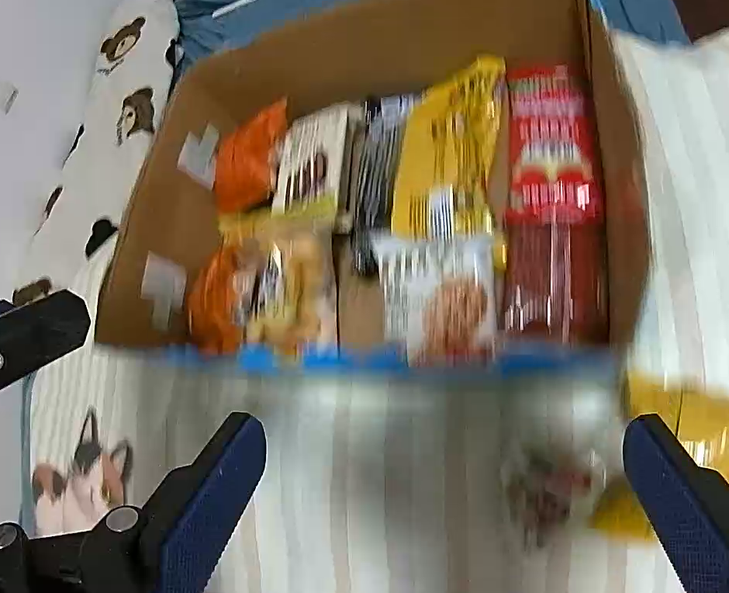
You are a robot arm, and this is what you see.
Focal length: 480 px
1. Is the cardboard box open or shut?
The cardboard box is open.
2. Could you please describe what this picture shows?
The picture shows an open cardboard box holding various colourful packaged items on a striped cloth, with further packets lying beside it and dark gripper fingers in the foreground.
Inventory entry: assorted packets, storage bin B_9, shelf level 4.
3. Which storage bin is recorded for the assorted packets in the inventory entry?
The recorded storage bin is B_9.
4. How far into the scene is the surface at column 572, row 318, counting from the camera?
24.1 cm.
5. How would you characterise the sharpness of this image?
The image is noticeably blurred.
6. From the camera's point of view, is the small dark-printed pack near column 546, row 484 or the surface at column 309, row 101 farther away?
The surface at column 309, row 101.
